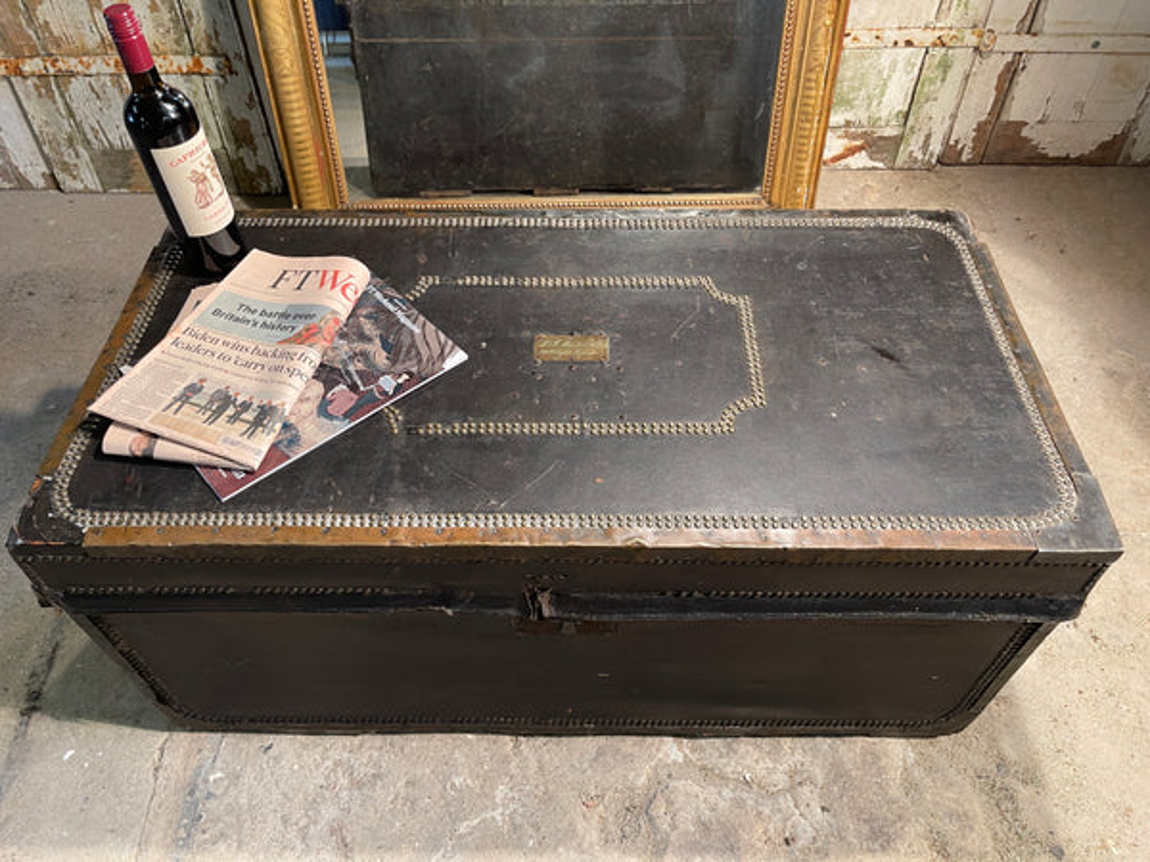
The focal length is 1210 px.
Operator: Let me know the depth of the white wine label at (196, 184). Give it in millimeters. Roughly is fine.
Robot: 1179
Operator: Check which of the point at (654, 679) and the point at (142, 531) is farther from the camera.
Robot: point at (654, 679)
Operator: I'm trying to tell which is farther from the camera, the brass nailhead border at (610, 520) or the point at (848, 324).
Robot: point at (848, 324)
